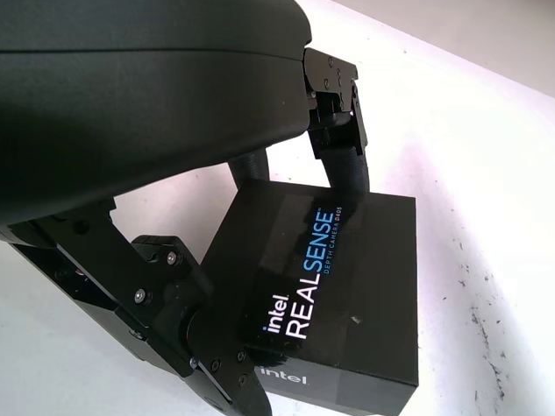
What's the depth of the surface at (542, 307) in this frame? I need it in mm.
316

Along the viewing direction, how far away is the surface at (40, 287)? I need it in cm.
19.7

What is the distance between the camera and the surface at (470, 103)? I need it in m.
0.531

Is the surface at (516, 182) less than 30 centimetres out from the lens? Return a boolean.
false

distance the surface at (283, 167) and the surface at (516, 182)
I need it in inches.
12.6

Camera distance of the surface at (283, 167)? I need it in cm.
31.9

